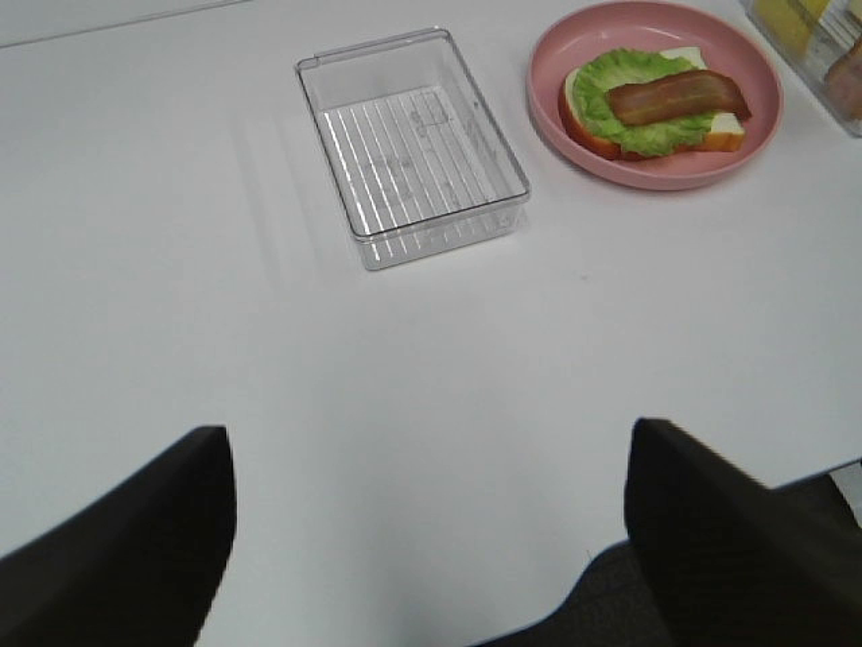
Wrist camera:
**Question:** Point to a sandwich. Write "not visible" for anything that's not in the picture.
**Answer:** column 653, row 105

